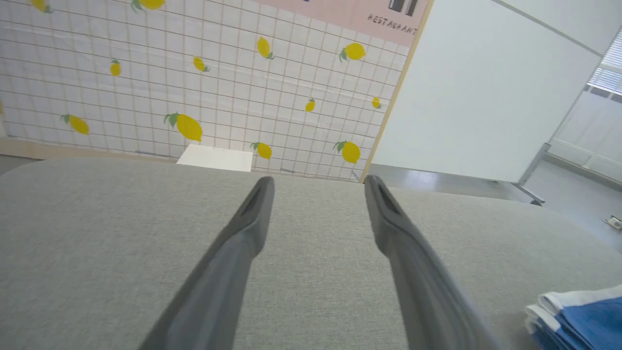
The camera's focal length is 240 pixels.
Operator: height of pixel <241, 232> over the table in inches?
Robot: 5.2in
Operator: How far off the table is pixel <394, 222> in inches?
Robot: 5.7in
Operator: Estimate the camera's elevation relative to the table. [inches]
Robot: 7.6in
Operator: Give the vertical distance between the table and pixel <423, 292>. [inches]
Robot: 5.5in
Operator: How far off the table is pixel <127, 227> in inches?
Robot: 0.0in
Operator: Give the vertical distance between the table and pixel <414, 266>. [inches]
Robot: 5.5in
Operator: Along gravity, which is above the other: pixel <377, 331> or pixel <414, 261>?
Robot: pixel <414, 261>
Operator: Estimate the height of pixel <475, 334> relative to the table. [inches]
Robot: 5.7in
